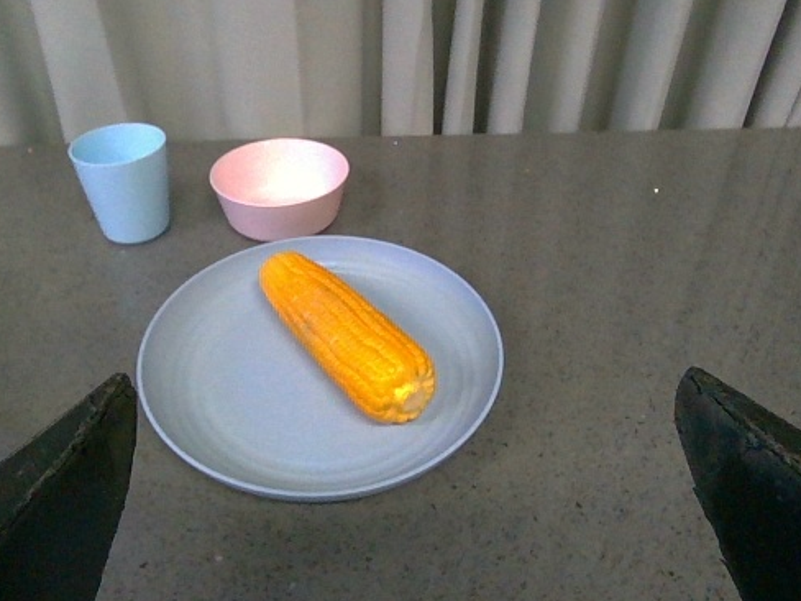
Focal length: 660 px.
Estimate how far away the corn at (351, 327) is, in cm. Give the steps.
Real size: about 4.8 cm
Edge pixels: (317, 362), (373, 306)
Size in pixels = sqrt((373 - 317)^2 + (362 - 306)^2) = 79 px
Distance = focal length * real size / size in pixels = 660 * 4.8 / 79 = 40.1 cm
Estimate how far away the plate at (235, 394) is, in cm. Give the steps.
Real size: about 21.7 cm
Edge pixels: (138, 368), (501, 368)
Size in pixels = 501 - 138 = 363 px
Distance = focal length * real size / size in pixels = 660 * 21.7 / 363 = 39.5 cm
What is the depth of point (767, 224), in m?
0.574
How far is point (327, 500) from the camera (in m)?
0.333
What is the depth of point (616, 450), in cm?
37.0
